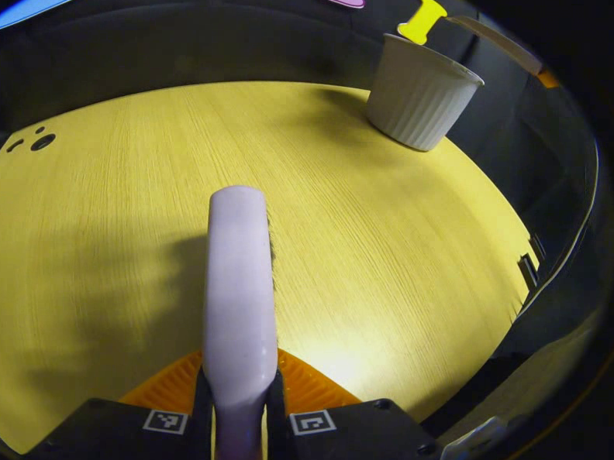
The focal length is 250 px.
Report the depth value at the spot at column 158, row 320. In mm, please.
161 millimeters.

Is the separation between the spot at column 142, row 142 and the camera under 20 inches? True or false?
True.

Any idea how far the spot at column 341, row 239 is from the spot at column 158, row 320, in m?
0.198 meters.

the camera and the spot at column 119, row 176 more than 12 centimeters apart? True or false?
True.

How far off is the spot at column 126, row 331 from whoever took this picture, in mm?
145 millimeters.

